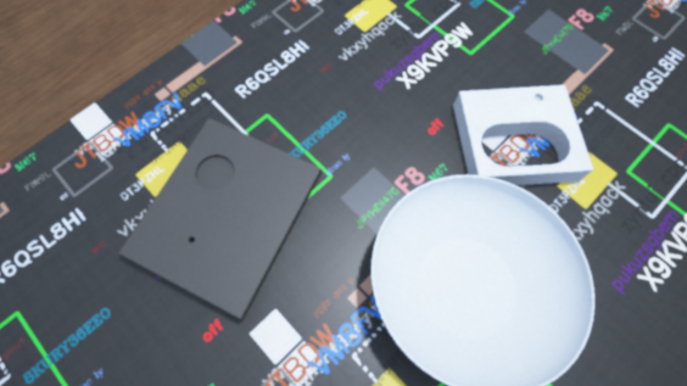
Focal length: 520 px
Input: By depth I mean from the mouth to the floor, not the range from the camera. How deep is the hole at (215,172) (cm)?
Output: 0.3 cm
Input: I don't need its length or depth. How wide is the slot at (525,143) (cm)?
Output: 3.3 cm
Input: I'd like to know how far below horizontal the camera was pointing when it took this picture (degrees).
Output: 68°
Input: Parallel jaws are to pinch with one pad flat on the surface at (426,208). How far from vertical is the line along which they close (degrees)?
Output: 43°
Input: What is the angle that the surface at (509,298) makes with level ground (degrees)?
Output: 1°
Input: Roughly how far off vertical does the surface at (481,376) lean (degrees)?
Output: 47°
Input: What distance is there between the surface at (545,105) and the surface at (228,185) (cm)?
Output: 22.5 cm
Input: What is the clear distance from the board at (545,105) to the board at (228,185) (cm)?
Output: 10.1 cm
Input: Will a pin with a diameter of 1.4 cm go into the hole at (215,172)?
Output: yes
